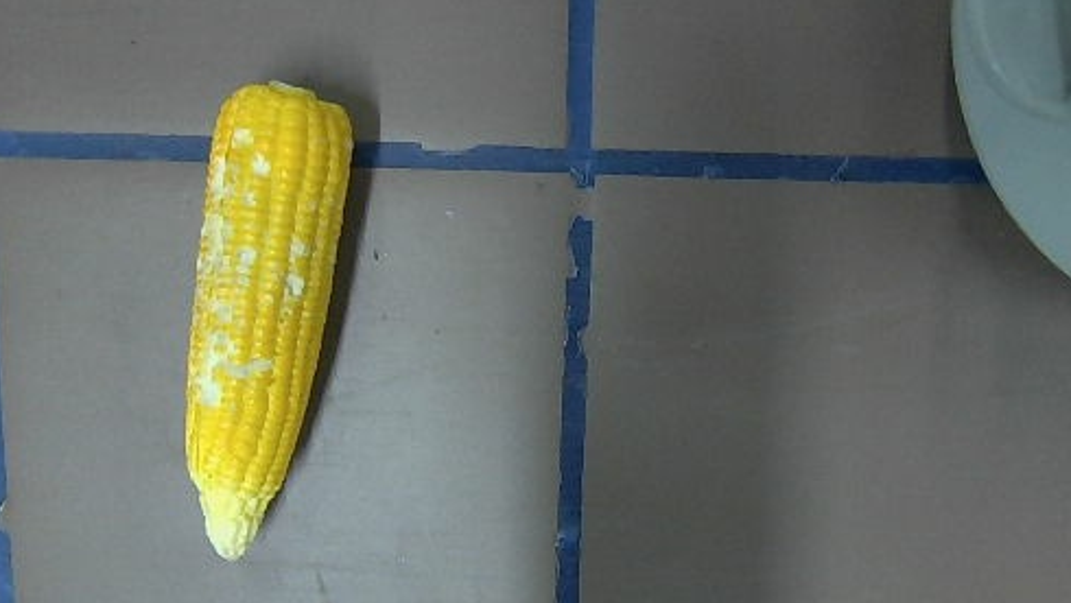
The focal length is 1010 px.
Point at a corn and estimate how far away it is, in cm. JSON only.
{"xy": [280, 145], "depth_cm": 35.0}
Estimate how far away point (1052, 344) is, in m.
0.417
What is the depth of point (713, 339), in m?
0.414
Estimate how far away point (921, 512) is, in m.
0.429
